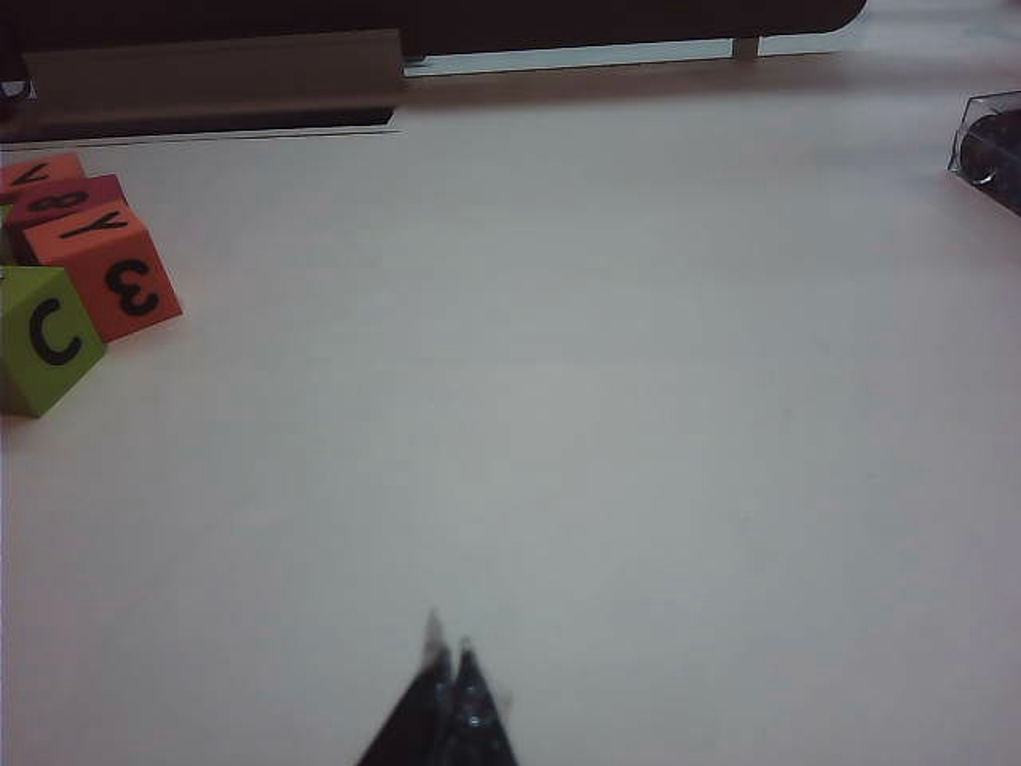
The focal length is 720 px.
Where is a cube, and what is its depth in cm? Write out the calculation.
Position in the image: (51, 200)
Opposite edges: (10, 240), (101, 175)
Size in the image = √((101 − 10)² + (240 − 175)²) = 112 px
Actual size ≈ 6.5 cm
Distance from the camera = focal length × actual size ÷ size in the image = 720 × 6.5 ÷ 112 = 41.8 cm
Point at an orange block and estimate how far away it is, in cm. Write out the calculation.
Position in the image: (104, 248)
Opposite edges: (77, 214), (130, 332)
Size in the image = √((130 − 77)² + (332 − 214)²) = 129 px
Actual size ≈ 6.6 cm
Distance from the camera = focal length × actual size ÷ size in the image = 720 × 6.6 ÷ 129 = 36.8 cm
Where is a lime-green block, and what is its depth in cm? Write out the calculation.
Position in the image: (51, 339)
Opposite edges: (52, 268), (52, 404)
Size in the image = 404 − 268 = 136 px
Actual size ≈ 6.2 cm
Distance from the camera = focal length × actual size ÷ size in the image = 720 × 6.2 ÷ 136 = 32.8 cm
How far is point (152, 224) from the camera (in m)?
0.490
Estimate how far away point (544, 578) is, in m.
0.242
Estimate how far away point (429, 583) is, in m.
0.244
